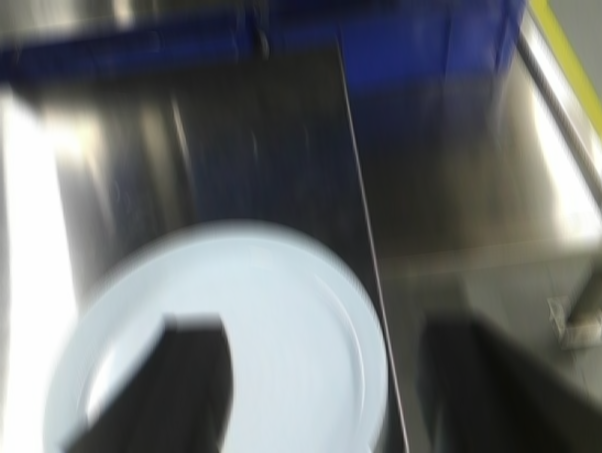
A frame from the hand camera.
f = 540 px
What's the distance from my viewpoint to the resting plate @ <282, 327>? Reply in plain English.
That's 32 cm.
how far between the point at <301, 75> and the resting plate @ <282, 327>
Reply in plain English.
Roughly 24 cm in a straight line.
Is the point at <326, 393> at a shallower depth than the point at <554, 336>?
yes
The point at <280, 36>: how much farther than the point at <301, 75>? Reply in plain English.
Something like 49 cm.
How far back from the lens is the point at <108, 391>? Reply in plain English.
Somewhere near 31 cm.
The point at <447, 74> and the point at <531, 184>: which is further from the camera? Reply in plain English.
The point at <447, 74> sits farther back.
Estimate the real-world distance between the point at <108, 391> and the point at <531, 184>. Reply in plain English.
The distance is about 77 cm.
